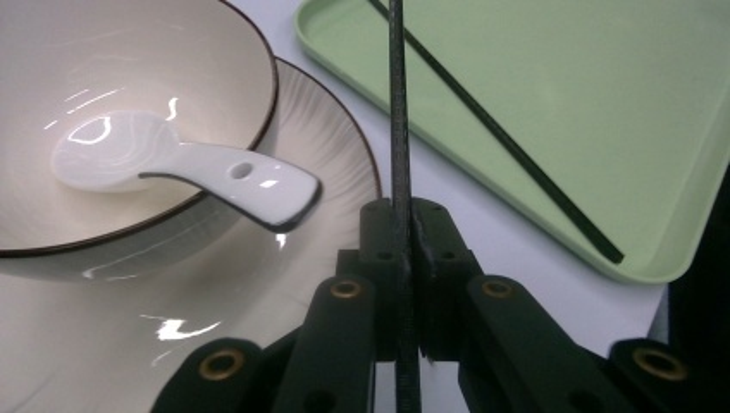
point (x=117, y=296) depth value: 14.8 centimeters
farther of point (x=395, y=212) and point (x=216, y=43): Point (x=216, y=43)
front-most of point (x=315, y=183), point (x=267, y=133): Point (x=315, y=183)
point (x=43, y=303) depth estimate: 14.3 centimeters
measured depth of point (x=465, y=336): 7.5 centimeters
